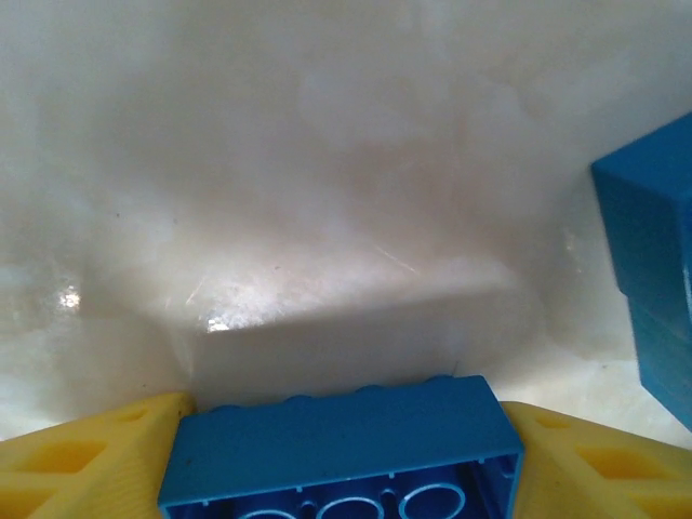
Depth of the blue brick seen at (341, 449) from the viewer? The blue brick seen at (341, 449) sits about 7.5 cm away.
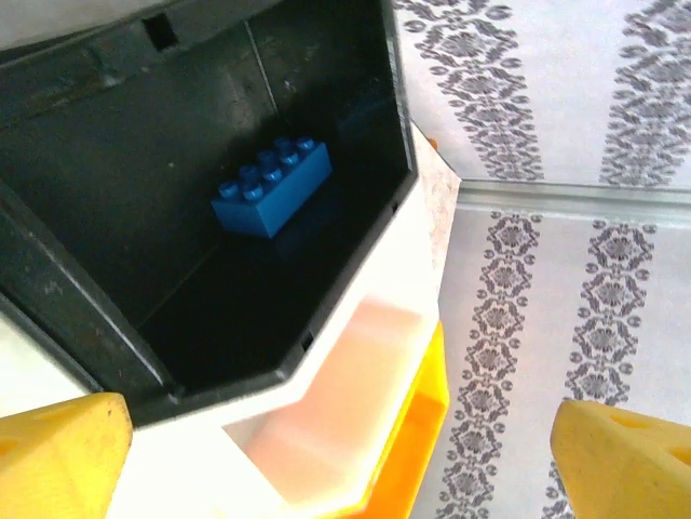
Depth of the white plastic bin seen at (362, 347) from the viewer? The white plastic bin seen at (362, 347) sits about 30.3 cm away.
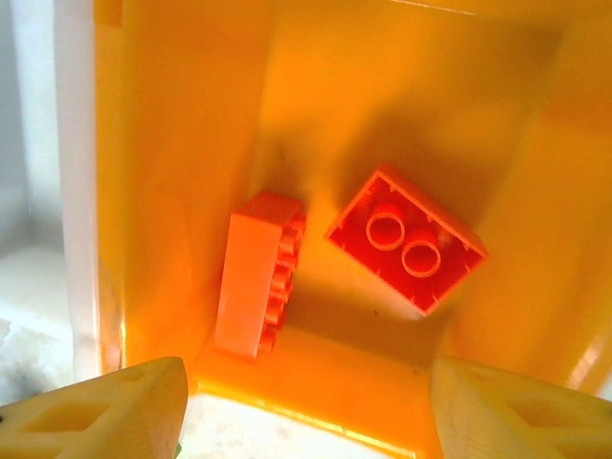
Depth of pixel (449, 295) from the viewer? Pixel (449, 295) sits about 15.6 cm away.
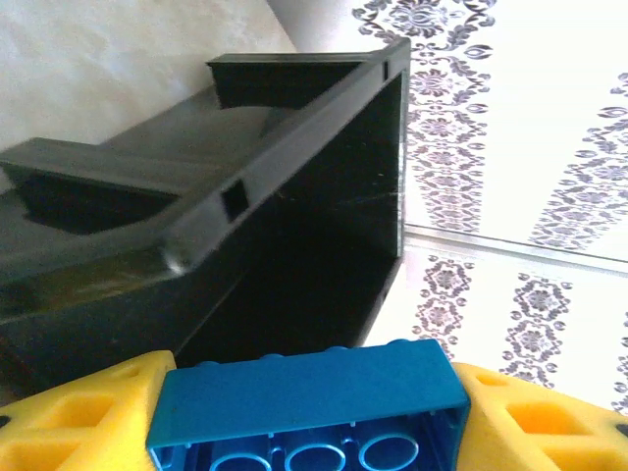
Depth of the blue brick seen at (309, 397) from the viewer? The blue brick seen at (309, 397) sits about 7.1 cm away.
